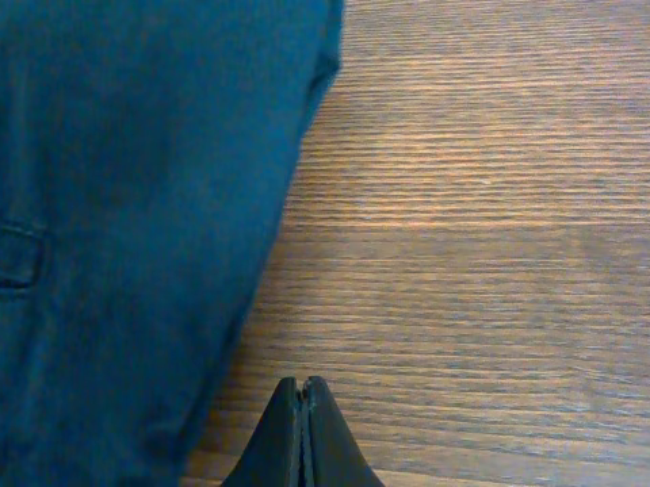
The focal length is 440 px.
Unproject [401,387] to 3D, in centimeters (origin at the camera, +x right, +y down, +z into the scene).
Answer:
(2.2, 4.1, 12.7)

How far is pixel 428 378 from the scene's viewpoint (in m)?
0.127

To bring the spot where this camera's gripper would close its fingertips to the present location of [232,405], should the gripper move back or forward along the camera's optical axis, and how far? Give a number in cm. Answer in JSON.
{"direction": "forward", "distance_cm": 3.5}

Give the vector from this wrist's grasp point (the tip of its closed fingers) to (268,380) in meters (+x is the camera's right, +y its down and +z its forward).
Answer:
(-0.012, 0.007, 0.037)

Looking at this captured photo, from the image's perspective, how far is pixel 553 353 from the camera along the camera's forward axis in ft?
0.411

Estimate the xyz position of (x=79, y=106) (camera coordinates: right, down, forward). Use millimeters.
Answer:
(-94, -52, 163)

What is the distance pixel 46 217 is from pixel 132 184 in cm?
3.3

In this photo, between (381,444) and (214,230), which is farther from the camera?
(214,230)

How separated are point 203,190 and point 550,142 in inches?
4.55

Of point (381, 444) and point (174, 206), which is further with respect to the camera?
point (174, 206)

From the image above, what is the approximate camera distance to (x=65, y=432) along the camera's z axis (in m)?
0.129

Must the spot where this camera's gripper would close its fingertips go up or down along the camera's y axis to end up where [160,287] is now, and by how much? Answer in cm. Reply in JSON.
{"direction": "up", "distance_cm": 2.0}

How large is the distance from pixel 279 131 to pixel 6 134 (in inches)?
4.18

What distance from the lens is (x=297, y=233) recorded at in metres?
0.146

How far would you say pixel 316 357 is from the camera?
0.433 feet

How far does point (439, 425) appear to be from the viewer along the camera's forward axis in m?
0.123

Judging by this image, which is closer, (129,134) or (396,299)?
(396,299)

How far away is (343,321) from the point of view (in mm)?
135

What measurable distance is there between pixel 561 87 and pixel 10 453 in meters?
0.213

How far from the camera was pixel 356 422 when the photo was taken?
0.125m

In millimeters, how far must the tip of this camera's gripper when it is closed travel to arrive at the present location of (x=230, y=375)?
46

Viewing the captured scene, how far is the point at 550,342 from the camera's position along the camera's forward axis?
12.6 centimetres

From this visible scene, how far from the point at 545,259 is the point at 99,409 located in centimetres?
14.2

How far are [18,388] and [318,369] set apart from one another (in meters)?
0.095

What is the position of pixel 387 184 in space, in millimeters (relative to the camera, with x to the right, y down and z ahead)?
(21, -20, 148)
